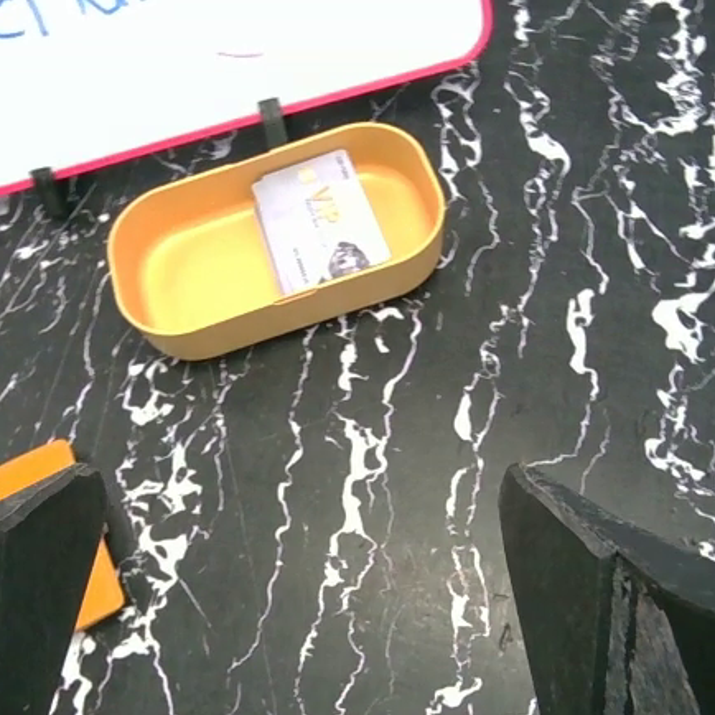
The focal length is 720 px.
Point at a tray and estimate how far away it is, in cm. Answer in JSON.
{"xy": [203, 330], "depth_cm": 38.6}
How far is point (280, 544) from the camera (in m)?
0.377
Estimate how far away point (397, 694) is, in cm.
34.2
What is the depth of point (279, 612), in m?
0.364
